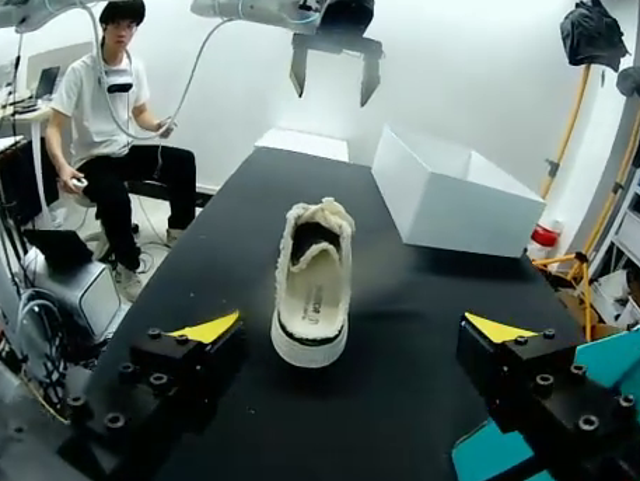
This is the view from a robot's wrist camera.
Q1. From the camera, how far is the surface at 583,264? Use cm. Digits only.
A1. 140.7

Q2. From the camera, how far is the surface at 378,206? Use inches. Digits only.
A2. 24.6

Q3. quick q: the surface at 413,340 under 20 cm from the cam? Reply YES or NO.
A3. NO.

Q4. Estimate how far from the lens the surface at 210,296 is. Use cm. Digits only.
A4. 33.2

